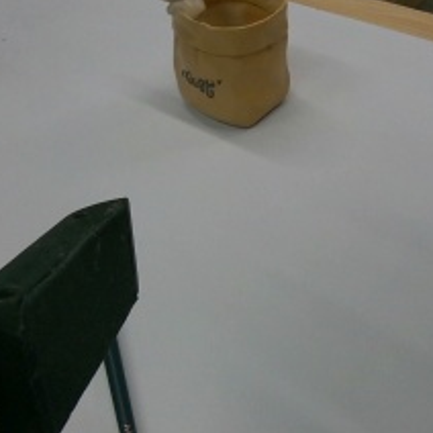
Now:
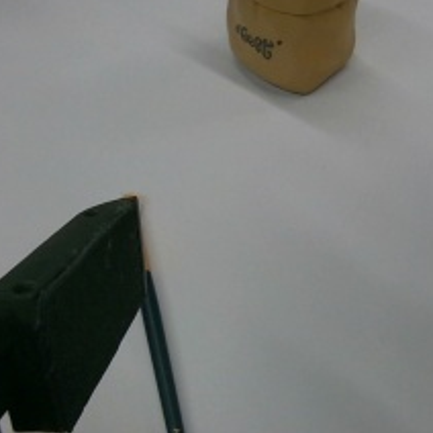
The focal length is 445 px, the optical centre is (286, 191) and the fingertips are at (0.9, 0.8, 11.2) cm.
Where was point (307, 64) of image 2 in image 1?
[246, 99]
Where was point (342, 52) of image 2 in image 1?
[277, 88]
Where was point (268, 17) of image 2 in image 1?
[208, 60]
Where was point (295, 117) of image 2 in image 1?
[240, 148]
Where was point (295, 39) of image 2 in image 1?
[232, 78]
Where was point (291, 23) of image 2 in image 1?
[227, 64]
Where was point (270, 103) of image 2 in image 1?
[216, 136]
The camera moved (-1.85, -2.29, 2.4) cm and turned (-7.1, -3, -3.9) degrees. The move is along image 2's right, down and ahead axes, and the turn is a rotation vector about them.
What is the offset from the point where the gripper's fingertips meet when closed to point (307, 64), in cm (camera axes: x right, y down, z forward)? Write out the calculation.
In image 1: (246, 99)
Lens distortion: small
With the camera's turn undone = (246, 99) rotated by (7.1, 3, 3.9) degrees = (277, 38)
Parallax in x = 277 - 307 = -30 px
Pixels from centre = 277 - 286 = -9 px
Depth = (focal length × move right - pixels from centre × move ahead) / parallax = (445 × (-1.85) - (-9) × 2.4) / (-30) = (-823.25 - (-21.6)) / (-30) = -801.65 / (-30) = 26.7 cm
Right of the camera = (x - centre x) × depth / focal length = (307 - 286) × 26.7 / 445 = 1.3 cm
Down from the camera = (y - centre y) × depth / focal length = (64 - 191) × 26.7 / 445 = -7.6 cm
Offset = (right, down, depth) - fingertips = (1.3, -7.6, 26.7) - (0.9, 0.8, 11.2) = (0.4, -8.4, 15.5) cm
If I closed now, would that point be between the fingertips? no
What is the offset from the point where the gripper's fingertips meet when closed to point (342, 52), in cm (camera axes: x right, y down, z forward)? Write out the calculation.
In image 1: (277, 88)
Lens distortion: small
With the camera's turn undone = (277, 88) rotated by (7.1, 3, 3.9) degrees = (310, 28)
Parallax in x = 310 - 342 = -32 px
Pixels from centre = 310 - 286 = 24 px
Depth = (focal length × move right - pixels from centre × move ahead) / parallax = (445 × (-1.85) - 24 × 2.4) / (-32) = (-823.25 - 57.6) / (-32) = -880.85 / (-32) = 27.5 cm
Right of the camera = (x - centre x) × depth / focal length = (342 - 286) × 27.5 / 445 = 3.5 cm
Down from the camera = (y - centre y) × depth / focal length = (52 - 191) × 27.5 / 445 = -8.6 cm
Offset = (right, down, depth) - fingertips = (3.5, -8.6, 27.5) - (0.9, 0.8, 11.2) = (2.6, -9.4, 16.3) cm
If I closed now, would that point be between the fingertips? no
